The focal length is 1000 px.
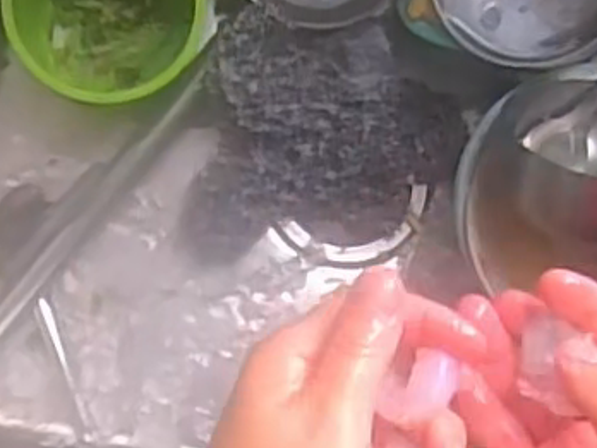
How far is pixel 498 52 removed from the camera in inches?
24.31

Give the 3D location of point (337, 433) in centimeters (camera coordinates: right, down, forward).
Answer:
(1.2, 6.5, 31.4)

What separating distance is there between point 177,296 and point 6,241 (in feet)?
0.37

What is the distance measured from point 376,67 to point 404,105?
0.03 m

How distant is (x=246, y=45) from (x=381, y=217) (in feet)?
0.48

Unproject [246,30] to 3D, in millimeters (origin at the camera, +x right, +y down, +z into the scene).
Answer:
(-32, -118, 606)

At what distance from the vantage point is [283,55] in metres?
0.62

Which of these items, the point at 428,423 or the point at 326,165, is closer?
the point at 428,423

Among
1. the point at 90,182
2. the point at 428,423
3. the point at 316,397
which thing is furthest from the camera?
the point at 90,182

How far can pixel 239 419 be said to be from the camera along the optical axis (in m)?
0.33

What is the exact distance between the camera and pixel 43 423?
64.8 centimetres

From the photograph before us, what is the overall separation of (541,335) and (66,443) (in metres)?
0.39

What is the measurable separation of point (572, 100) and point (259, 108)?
0.19 meters

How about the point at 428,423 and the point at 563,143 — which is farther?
the point at 563,143

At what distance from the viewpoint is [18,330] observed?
64.0cm

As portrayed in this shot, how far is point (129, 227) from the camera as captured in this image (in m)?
0.66

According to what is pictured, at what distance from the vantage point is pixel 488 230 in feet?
1.94

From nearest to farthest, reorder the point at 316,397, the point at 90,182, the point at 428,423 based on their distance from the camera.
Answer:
the point at 316,397 → the point at 428,423 → the point at 90,182

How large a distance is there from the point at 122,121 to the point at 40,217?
8.6cm

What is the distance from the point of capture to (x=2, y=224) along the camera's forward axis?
0.62m

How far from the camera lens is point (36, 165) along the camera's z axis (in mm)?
657

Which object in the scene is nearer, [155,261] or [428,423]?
[428,423]

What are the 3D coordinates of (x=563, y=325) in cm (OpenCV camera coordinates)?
(9.2, 3.5, 35.0)
